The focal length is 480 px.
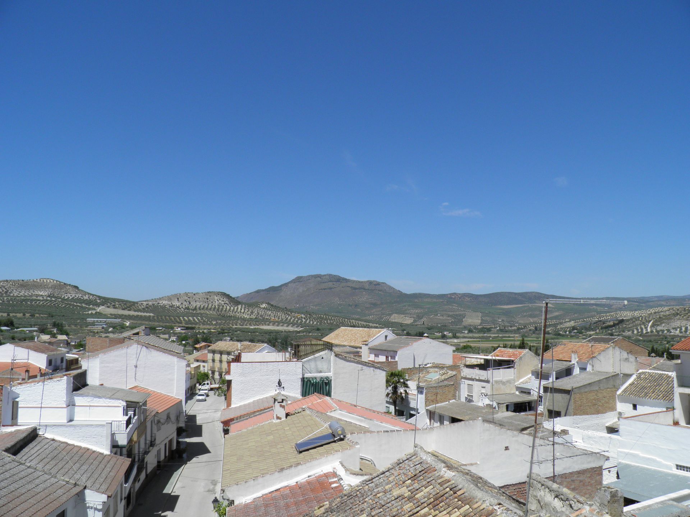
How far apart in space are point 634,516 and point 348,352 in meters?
39.4

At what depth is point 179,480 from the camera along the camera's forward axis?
22.1m

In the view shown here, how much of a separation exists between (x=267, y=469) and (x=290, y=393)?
12234 millimetres

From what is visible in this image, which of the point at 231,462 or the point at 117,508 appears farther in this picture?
the point at 117,508

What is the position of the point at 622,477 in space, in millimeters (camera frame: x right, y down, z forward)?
(9949, 7873, 17078)

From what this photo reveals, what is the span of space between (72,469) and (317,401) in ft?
27.1

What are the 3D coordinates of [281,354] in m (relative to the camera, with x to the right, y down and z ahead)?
(-4.19, 6.30, 31.30)

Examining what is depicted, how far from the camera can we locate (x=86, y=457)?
585 inches

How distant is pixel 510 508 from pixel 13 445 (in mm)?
13240

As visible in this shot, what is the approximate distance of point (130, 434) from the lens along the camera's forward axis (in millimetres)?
17328

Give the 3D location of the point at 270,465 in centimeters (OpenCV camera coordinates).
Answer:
(-175, 482, 1109)

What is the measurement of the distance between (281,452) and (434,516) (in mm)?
5964

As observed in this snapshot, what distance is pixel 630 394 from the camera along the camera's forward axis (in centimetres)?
2472

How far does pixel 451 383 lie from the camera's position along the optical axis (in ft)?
96.9

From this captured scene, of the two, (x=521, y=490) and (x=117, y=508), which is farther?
(x=117, y=508)

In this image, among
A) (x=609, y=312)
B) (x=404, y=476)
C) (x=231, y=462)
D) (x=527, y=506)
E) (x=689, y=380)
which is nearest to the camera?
(x=527, y=506)

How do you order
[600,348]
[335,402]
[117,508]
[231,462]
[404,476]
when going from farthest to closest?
[600,348] > [335,402] > [117,508] > [231,462] > [404,476]

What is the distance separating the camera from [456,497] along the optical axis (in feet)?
23.2

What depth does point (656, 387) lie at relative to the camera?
24.2 meters

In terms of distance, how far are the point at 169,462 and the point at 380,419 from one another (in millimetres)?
14668

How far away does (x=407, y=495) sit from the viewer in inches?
299

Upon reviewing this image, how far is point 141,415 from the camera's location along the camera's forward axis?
1986 cm

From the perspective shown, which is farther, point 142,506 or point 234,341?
point 234,341
